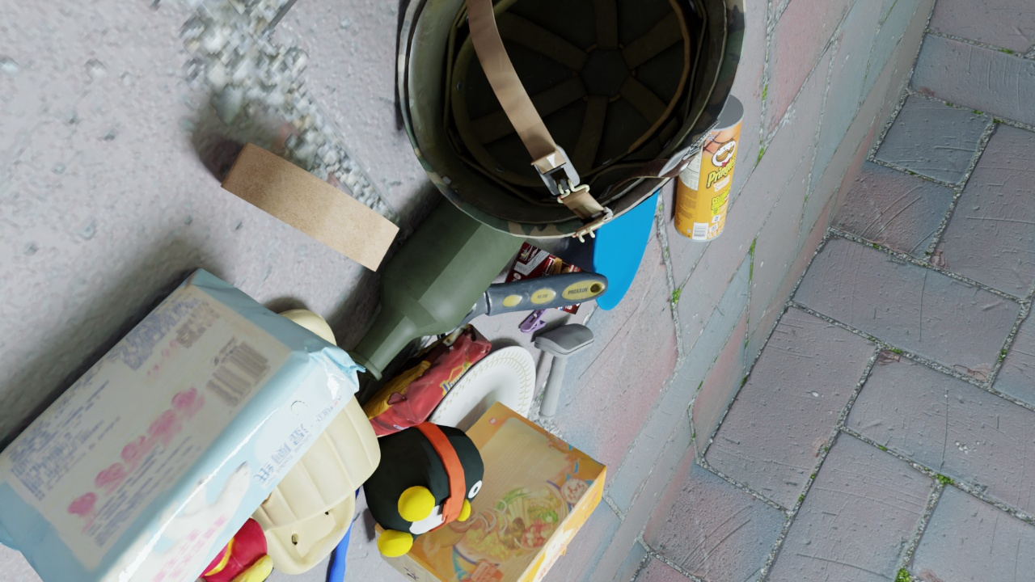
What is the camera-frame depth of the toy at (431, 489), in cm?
66.0
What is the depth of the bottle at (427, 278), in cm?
57.1
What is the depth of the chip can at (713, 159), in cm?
102.4
